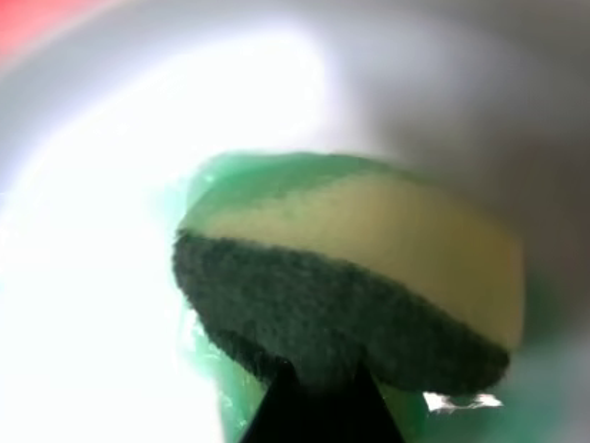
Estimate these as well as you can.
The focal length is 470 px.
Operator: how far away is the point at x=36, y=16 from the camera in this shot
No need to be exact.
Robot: 8 centimetres.
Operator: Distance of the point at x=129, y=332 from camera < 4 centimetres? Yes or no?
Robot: No.
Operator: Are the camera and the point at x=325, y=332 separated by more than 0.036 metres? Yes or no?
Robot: Yes.
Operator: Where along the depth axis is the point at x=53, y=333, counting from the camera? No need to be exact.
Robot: 10 centimetres.
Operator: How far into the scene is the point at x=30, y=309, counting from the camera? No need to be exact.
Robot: 9 centimetres.
